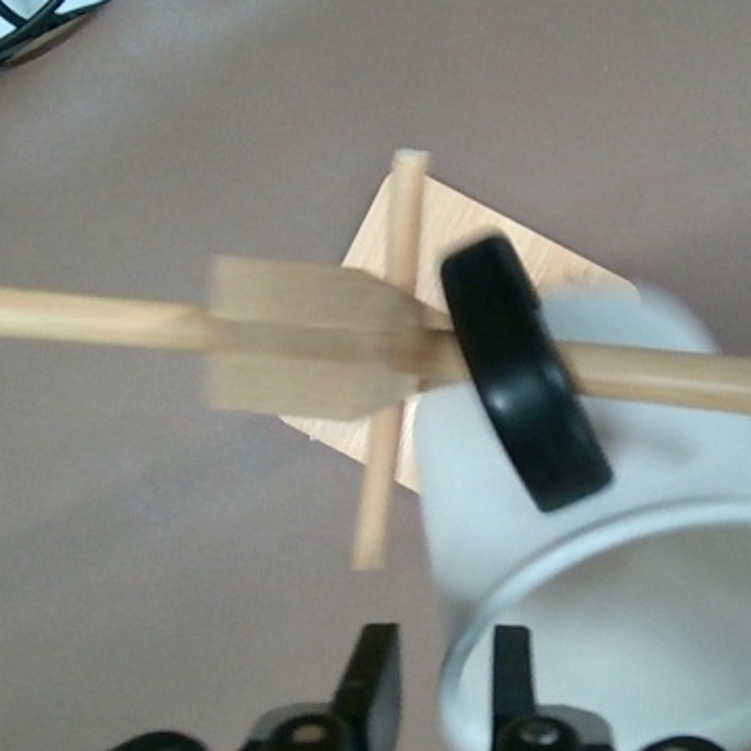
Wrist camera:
the cup at x=693, y=599 horizontal side vs hand - Right.
axial distance tip to the cup at x=693, y=599 - 0.06 m.
